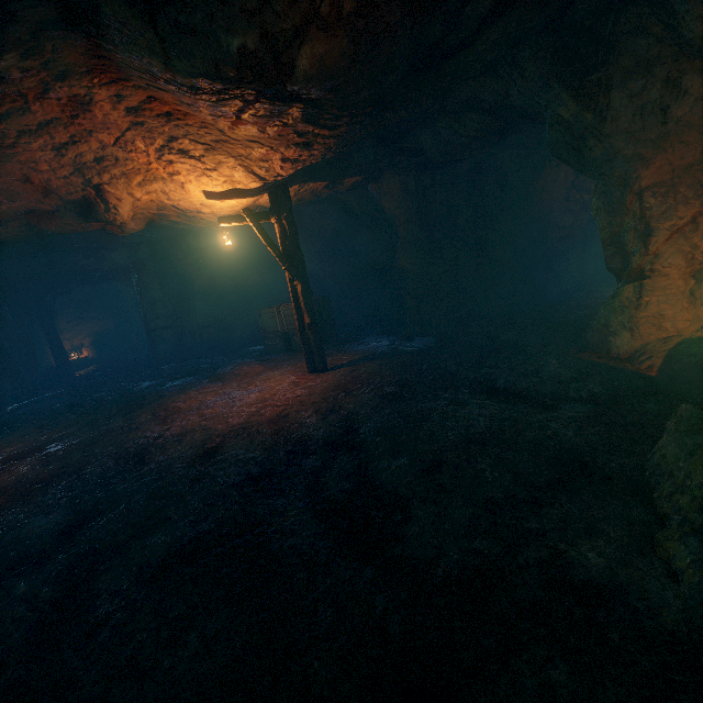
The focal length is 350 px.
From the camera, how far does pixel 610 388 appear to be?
5258 mm

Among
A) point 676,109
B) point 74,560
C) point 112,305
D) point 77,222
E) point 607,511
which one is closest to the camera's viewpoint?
point 607,511

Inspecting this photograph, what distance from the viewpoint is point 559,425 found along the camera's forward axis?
14.4 feet

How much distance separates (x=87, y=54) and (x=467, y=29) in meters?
4.56

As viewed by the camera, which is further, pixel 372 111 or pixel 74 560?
pixel 372 111

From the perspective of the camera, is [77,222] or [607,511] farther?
[77,222]

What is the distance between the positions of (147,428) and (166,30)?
6734mm

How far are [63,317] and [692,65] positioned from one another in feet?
90.6

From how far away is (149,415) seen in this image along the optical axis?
26.3ft

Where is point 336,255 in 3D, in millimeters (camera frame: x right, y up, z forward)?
(-637, 4131, 15109)

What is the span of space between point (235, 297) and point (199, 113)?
1209 centimetres

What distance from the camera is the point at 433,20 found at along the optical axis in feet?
13.8

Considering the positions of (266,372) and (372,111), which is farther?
(266,372)

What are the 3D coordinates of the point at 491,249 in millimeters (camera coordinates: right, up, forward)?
(4682, 3396, 11750)

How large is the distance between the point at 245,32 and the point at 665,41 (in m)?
5.46

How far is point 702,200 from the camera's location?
500cm

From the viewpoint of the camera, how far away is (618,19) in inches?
184

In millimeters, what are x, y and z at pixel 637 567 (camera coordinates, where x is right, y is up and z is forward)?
(2080, -1569, 2555)

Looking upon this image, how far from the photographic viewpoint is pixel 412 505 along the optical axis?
362 cm

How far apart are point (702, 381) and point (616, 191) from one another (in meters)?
3.18

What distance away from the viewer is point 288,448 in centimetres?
554

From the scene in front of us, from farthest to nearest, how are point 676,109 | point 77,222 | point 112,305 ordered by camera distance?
point 112,305, point 77,222, point 676,109

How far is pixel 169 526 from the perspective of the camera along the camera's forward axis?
12.9 ft
